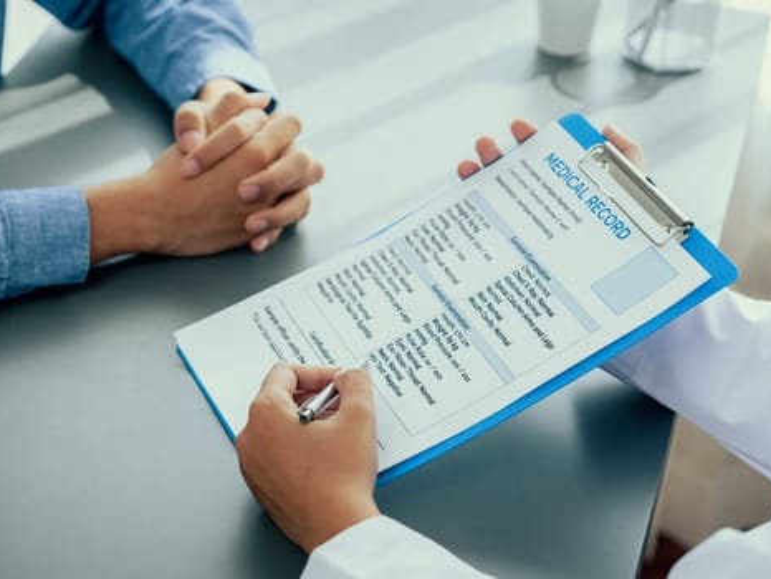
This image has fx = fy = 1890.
- nearer to lens (pixel (x=310, y=47) / the blue clipboard located at (x=599, y=356)): The blue clipboard located at (x=599, y=356)
- range the medical record form located at (x=474, y=298) to the blue clipboard located at (x=599, y=356): 11 cm
- camera distance difference pixel (x=146, y=25) vs pixel (x=250, y=166): 22 cm
- farther target (pixel (x=277, y=209), the clipboard clip located at (x=639, y=194)): Pixel (x=277, y=209)
